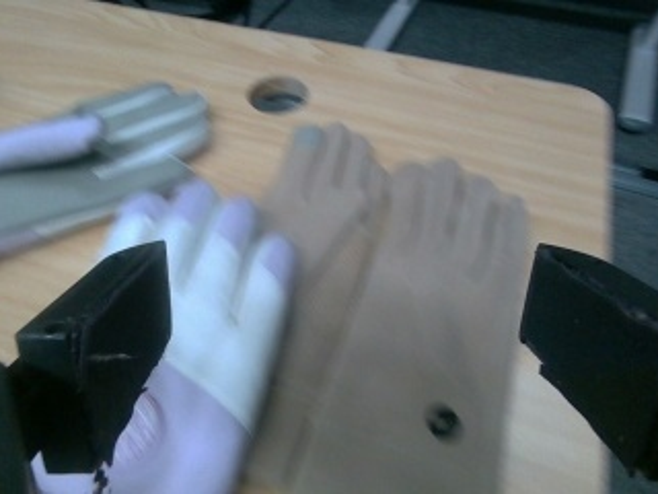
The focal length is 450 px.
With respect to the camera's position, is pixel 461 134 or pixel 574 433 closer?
pixel 574 433

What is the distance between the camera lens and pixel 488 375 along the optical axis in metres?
0.226

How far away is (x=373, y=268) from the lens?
26.7 centimetres

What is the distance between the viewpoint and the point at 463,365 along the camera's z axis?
225 mm

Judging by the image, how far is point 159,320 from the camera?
0.085 metres

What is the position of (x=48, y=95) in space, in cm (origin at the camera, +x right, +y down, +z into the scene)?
(-24.1, -13.0, 36.7)

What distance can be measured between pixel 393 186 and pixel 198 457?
0.198 meters

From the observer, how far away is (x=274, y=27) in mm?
1497

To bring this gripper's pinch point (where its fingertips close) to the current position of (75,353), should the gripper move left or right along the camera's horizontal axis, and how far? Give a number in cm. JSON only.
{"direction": "left", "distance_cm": 3.7}

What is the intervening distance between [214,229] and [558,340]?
0.607ft

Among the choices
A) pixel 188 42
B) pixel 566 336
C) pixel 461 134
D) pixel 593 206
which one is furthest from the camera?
pixel 188 42

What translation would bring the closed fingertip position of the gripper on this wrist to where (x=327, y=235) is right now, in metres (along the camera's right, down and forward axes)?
(-0.003, -0.013, 0.151)

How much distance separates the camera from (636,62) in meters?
1.329

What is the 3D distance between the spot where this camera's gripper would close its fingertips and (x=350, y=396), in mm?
123

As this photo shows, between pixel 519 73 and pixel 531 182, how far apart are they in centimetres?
120.8

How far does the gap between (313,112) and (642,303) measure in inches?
12.25

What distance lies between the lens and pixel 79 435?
0.063 m

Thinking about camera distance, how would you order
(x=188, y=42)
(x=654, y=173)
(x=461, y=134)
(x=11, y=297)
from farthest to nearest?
(x=654, y=173) → (x=188, y=42) → (x=461, y=134) → (x=11, y=297)

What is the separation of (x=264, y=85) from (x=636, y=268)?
937 millimetres

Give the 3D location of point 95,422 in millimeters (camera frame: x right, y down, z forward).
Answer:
(-35, 26, 64)

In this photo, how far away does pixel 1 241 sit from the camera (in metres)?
0.258

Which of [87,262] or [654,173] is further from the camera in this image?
[654,173]

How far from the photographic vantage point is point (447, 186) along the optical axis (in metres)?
0.292

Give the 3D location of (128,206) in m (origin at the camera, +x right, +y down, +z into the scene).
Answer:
(-0.115, -0.023, 0.249)

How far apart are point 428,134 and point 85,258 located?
0.836 ft

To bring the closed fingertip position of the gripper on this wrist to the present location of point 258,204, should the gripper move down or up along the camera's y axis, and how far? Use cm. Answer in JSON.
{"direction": "up", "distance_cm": 3.4}

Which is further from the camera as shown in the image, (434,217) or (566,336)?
(434,217)
